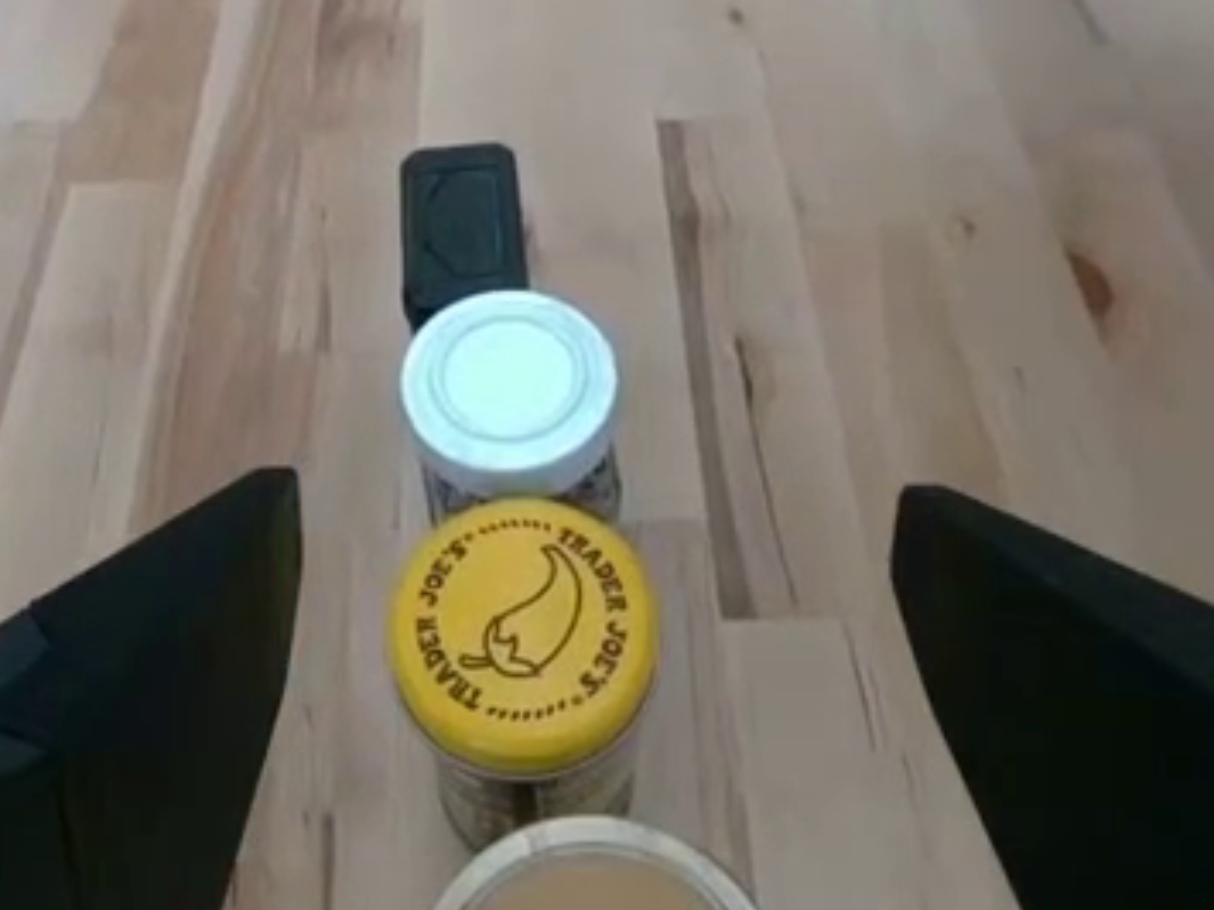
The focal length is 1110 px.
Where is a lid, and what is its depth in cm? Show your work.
Position in the image: (521, 607)
Edge pixels: (523, 501), (523, 774)
Size in pixels = 774 - 501 = 273 px
True size ≈ 4.8 cm
Depth = focal length · true size / size in pixels = 1110 · 4.8 / 273 = 19.5 cm
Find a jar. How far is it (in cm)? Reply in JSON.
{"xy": [589, 877], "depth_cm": 16.8}
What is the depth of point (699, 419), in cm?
34.3
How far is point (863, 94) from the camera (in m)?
0.423
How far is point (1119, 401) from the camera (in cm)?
33.8
